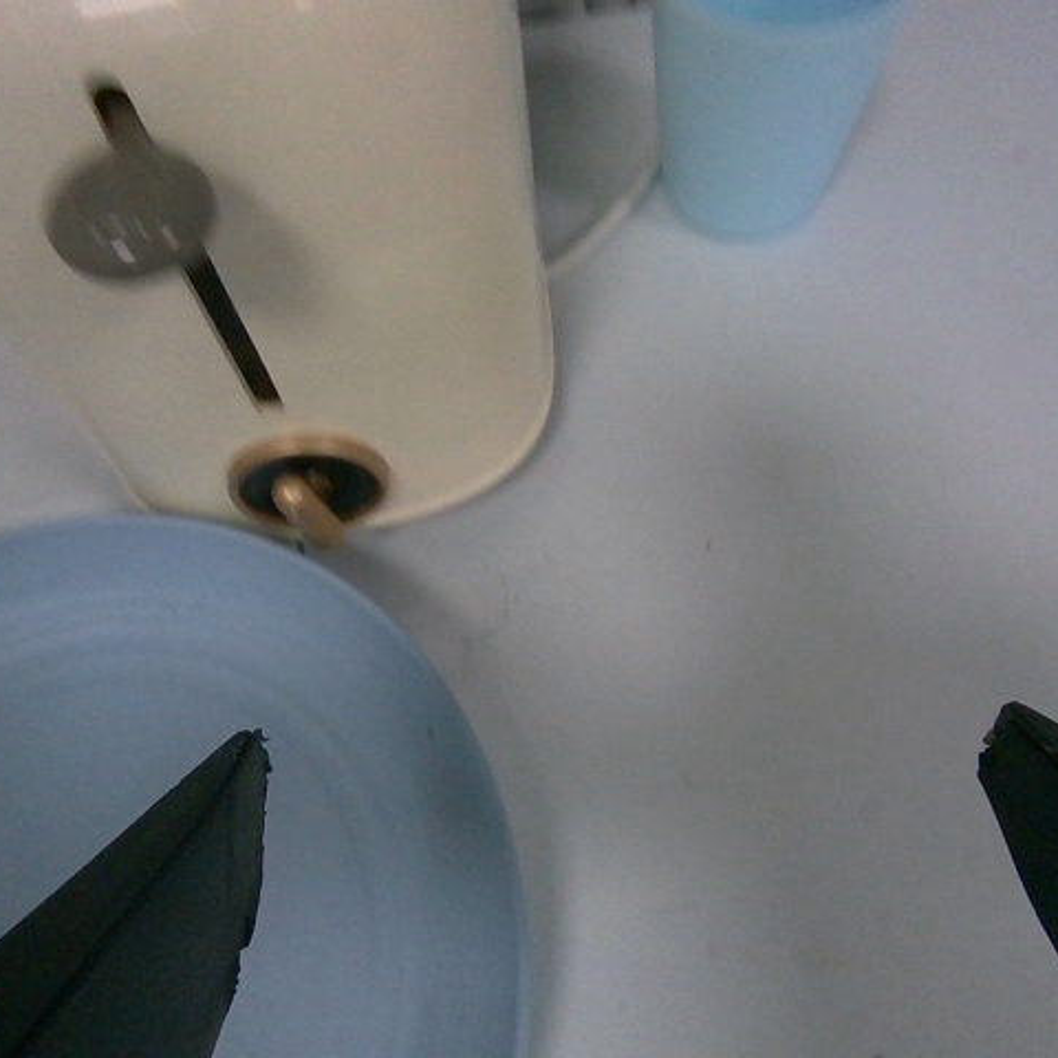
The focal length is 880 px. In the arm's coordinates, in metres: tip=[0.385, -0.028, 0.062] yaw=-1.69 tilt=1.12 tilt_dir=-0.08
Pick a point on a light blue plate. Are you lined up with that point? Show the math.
Light blue plate: pixel (14, 695)
Where the gripper would land if lowered straight down: (588, 944)
Error right in the picture: about -0.163 m
Error up in the picture: about 0.064 m
Picture right, in the arm's axes = (cos(yaw), sin(yaw)) = (cos(-1.69), sin(-1.69)) = (-0.119, -0.993)
Picture up, in the arm's axes = (-sin(yaw), cos(yaw)) = (0.993, -0.119)
Move = error right * picture right + error up * picture up = -0.163 * (-0.119, -0.993) + 0.064 * (0.993, -0.119) = (0.083, 0.154) m
Goal = tip + move = (0.385, -0.028) + (0.083, 0.154) = (0.468, 0.126) m
Length of the move = sqrt(0.083^2 + 0.154^2) = 0.175 m
Lined up (within 0.02 m)? 0.175 >= 0.02, so no
